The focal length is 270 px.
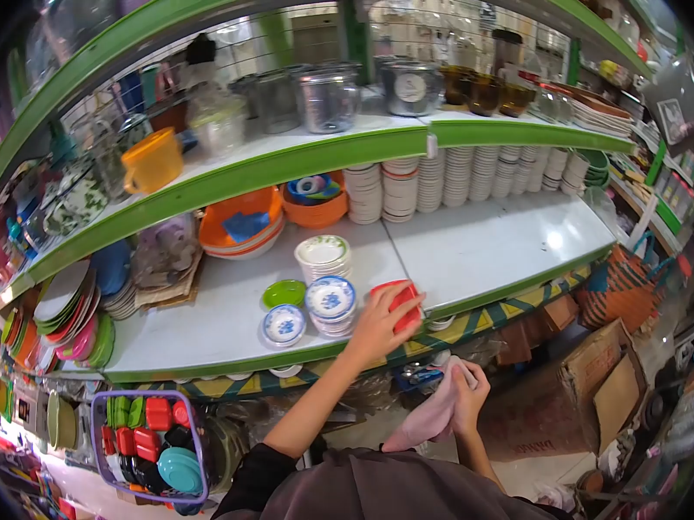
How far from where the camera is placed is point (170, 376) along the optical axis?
1.696 feet

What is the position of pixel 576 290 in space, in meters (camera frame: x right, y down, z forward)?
(0.865, 0.112, 0.722)

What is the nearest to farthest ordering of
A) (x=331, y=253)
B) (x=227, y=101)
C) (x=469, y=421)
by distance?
1. (x=227, y=101)
2. (x=469, y=421)
3. (x=331, y=253)

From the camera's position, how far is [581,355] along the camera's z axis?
497 mm

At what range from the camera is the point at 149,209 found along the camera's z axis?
0.982ft

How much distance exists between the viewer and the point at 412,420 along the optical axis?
0.414 meters

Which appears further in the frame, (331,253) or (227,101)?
(331,253)

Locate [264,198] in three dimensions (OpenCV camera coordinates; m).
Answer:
(-0.224, -0.168, 0.691)

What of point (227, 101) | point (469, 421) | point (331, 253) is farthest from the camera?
point (331, 253)

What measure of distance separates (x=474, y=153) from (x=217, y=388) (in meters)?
0.934

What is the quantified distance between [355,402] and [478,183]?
814 mm

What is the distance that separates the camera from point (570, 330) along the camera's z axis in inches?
28.40

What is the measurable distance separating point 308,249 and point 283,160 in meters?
0.227

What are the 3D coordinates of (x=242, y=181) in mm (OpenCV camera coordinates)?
(-134, -102, 315)

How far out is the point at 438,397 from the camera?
406mm

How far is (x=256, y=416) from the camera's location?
71.3cm

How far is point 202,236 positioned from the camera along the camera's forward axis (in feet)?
2.039

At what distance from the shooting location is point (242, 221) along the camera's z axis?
2.292 ft

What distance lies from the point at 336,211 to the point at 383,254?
0.161 meters

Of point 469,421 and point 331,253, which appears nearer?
point 469,421

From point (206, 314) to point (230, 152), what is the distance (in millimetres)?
421

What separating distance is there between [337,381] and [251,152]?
363mm
